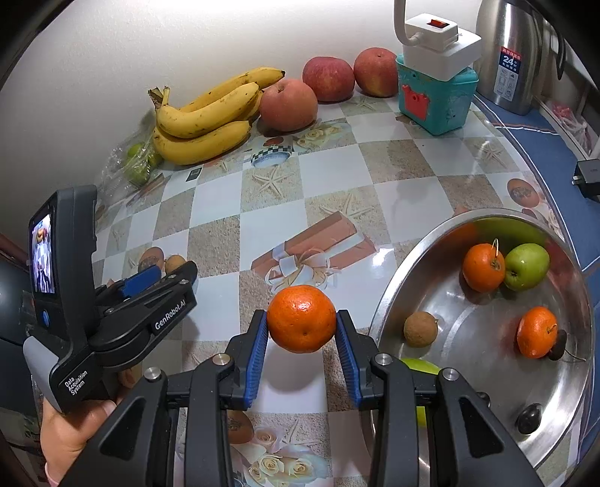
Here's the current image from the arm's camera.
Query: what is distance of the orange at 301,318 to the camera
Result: The orange at 301,318 sits about 10.6 cm away.
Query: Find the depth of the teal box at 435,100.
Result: Roughly 16.5 cm.
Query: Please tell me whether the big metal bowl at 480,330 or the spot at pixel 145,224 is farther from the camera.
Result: I'd go with the spot at pixel 145,224.
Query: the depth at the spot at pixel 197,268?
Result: Estimated at 20.7 cm.
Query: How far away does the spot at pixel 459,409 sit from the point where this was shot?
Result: 4.7 cm.
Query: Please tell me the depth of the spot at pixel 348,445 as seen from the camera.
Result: That's 12.5 cm.
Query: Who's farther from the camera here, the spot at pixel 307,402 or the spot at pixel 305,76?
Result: The farther one is the spot at pixel 305,76.
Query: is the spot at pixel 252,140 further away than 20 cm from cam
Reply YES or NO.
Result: YES
